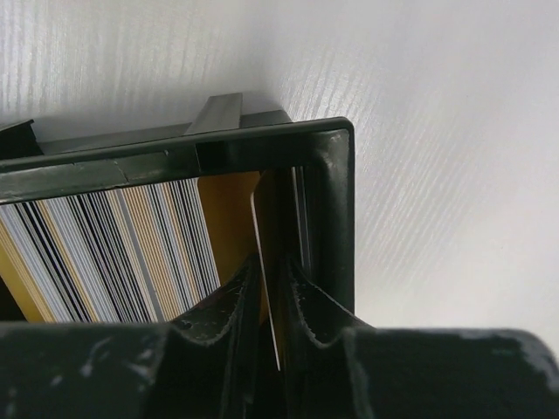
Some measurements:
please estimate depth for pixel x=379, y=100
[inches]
Roughly 6.2 in from the viewpoint.
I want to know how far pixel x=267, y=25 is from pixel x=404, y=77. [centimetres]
~6.5 cm
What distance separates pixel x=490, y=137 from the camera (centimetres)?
That's 17.0 cm.
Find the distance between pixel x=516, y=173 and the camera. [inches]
Pixel x=516, y=173 sits about 7.1 in away.
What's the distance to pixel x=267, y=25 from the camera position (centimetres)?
14.0 cm.
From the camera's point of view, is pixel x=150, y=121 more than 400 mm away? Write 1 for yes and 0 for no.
0
